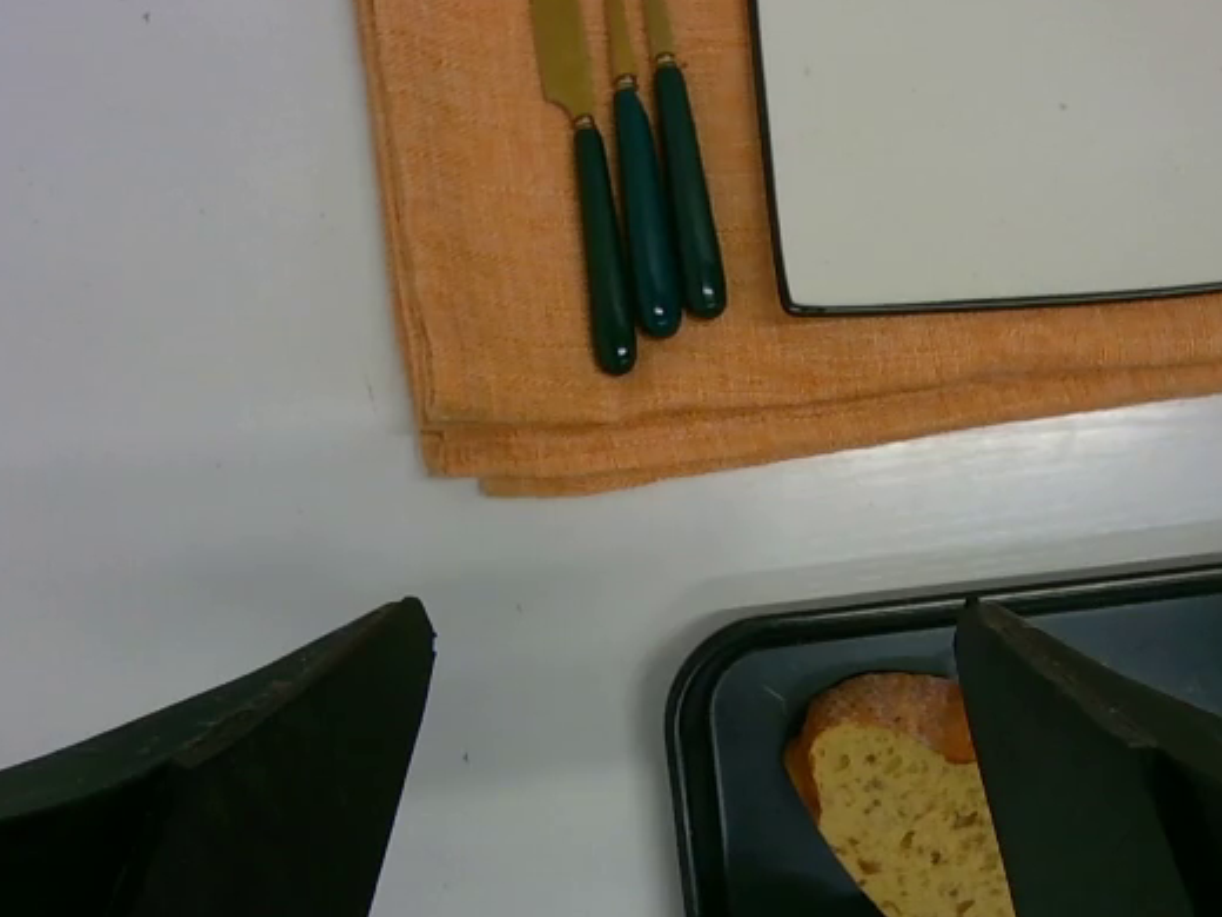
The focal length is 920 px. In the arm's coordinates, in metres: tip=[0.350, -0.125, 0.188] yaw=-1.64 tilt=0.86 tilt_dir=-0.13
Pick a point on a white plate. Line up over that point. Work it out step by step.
White plate: at (1014, 123)
Spot straight below the gripper: (680, 553)
Gap right in the image ≈ 0.114 m
Gap up in the image ≈ 0.144 m
Image right, in the arm's axes = (cos(yaw), sin(yaw)) = (cos(-1.64), sin(-1.64)) = (-0.069, -0.998)
Image up, in the arm's axes = (-sin(yaw), cos(yaw)) = (0.998, -0.069)
Move = gap right × image right + gap up × image up = 0.114 × (-0.069, -0.998) + 0.144 × (0.998, -0.069) = (0.136, -0.124) m
New position = tip + move = (0.350, -0.125) + (0.136, -0.124) = (0.486, -0.249) m
Length of the move = √(0.136² + (-0.124)²) = 0.184 m
Already lined up (within 0.02 m)? 0.184 ≥ 0.02, so no
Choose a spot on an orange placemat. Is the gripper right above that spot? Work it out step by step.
Orange placemat: at (757, 386)
Spot straight below the gripper: (680, 553)
Gap right in the image ≈ 0.027 m
Gap up in the image ≈ 0.057 m
Image right, in the arm's axes = (cos(yaw), sin(yaw)) = (cos(-1.64), sin(-1.64)) = (-0.069, -0.998)
Image up, in the arm's axes = (-sin(yaw), cos(yaw)) = (0.998, -0.069)
Move = gap right × image right + gap up × image up = 0.027 × (-0.069, -0.998) + 0.057 × (0.998, -0.069) = (0.055, -0.031) m
New position = tip + move = (0.350, -0.125) + (0.055, -0.031) = (0.405, -0.156) m
Length of the move = √(0.055² + (-0.031)²) = 0.063 m
Lined up (within 0.02 m)? 0.063 ≥ 0.02, so no
